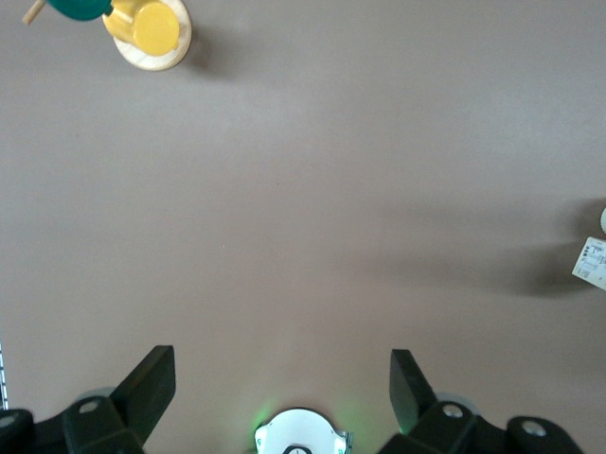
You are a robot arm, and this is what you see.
Prompt: How far does the camera sit from the spot at pixel (474, 131)? Report lengths in centimeters.
Response: 60.3 cm

Prompt: Is the spot at pixel (433, 204) nearer to the camera than the spot at pixel (222, 410), or the other way round?
Response: the spot at pixel (433, 204)

Prompt: Depth ordering question: the spot at pixel (428, 185) in front of the spot at pixel (193, 384) relative to the camera? (Y/N)
Response: Y

Prompt: Along the viewing direction, how far away is the spot at pixel (567, 310)? Report lengths in centimeters.
Response: 66.0 cm

Prompt: Let me know the depth of the spot at pixel (95, 151). Report lengths in centimeters.
Response: 65.4 cm

Prompt: Judging from the image, how far is the spot at pixel (428, 185) from the spot at pixel (95, 151)? Report lengths in centimeters.
Response: 59.3 cm

